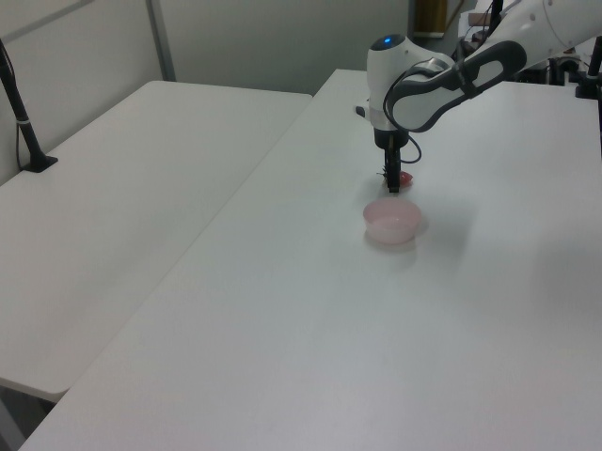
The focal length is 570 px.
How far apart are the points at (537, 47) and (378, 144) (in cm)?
40.0
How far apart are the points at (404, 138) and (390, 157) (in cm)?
5.0
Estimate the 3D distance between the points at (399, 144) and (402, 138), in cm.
1.4
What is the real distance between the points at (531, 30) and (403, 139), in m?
0.369
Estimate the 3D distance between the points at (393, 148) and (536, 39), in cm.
38.6
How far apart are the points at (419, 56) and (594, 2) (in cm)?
31.5
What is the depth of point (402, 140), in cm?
121.9
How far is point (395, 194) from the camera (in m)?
1.292
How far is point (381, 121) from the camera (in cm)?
118.1
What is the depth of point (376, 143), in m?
1.242
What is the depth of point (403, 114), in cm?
103.8
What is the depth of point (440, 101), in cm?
100.4
